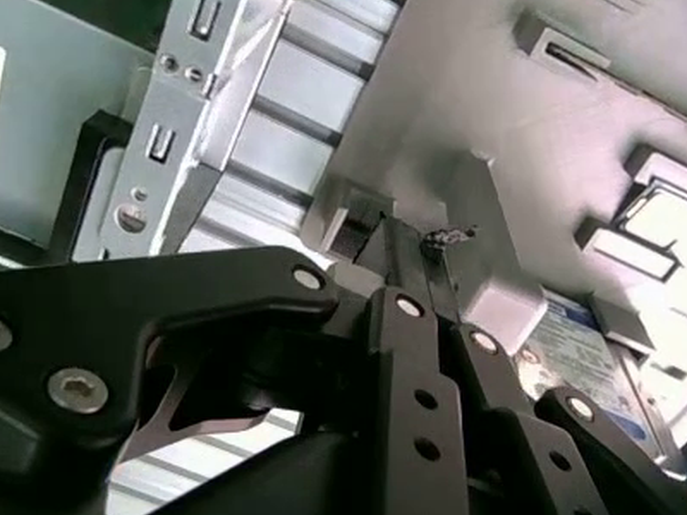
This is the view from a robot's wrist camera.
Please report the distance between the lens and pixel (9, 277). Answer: Around 8.4 centimetres
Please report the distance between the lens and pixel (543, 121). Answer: Around 35.2 centimetres
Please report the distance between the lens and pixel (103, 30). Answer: Around 19.6 centimetres
